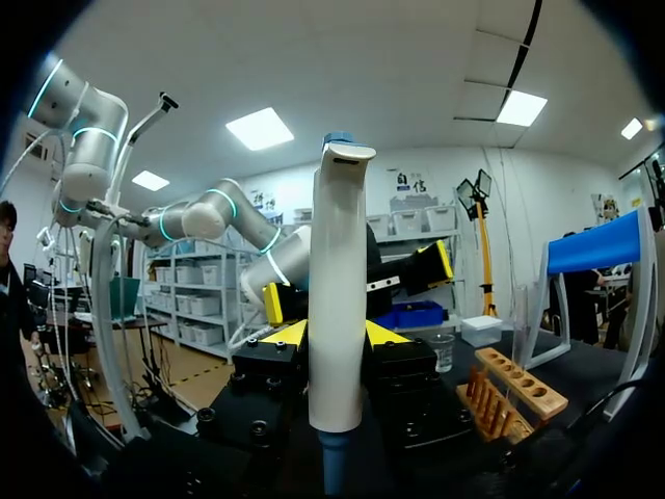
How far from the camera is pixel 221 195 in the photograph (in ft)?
1.816

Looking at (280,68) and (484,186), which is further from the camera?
(484,186)

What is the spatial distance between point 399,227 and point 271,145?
5.828 ft

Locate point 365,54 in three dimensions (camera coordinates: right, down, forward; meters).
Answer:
(0.222, -1.483, 1.245)

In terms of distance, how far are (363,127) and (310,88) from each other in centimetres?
81.7

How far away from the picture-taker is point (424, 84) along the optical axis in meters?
1.520

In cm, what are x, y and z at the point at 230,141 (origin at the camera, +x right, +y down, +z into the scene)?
(-130.5, -123.3, 225.0)

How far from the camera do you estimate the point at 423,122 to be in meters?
2.079

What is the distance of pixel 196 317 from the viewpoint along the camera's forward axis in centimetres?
237.8

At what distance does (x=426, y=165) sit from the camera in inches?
99.82

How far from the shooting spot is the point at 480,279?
6.930 feet

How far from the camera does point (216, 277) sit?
2.356 meters

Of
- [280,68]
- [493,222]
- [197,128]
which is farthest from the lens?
[493,222]

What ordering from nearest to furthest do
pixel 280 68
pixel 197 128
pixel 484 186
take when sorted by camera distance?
pixel 280 68 → pixel 484 186 → pixel 197 128

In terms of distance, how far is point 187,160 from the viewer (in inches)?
94.94

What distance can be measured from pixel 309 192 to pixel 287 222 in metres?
0.493

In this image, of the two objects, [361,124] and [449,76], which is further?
[361,124]

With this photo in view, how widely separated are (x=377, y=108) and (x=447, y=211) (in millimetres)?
1245

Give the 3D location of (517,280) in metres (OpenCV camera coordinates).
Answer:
(2.217, 0.457, 1.984)

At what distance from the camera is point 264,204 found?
2.996 metres

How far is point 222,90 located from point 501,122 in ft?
10.039

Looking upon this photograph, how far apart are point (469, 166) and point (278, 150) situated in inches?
98.49

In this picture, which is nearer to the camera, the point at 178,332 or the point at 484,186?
the point at 484,186
